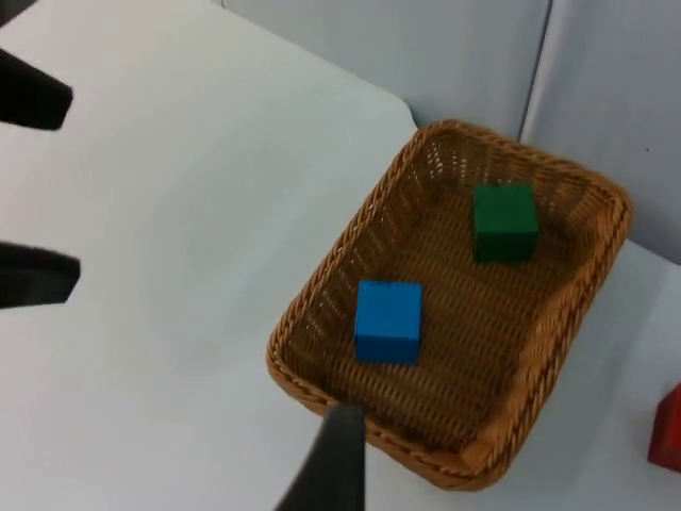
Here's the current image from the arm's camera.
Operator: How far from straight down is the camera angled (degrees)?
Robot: 32
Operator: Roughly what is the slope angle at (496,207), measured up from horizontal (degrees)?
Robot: 3
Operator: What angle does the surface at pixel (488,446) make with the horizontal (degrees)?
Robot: 69
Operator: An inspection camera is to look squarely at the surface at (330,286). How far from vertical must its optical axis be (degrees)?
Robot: 77
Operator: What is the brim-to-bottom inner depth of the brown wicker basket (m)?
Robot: 0.056
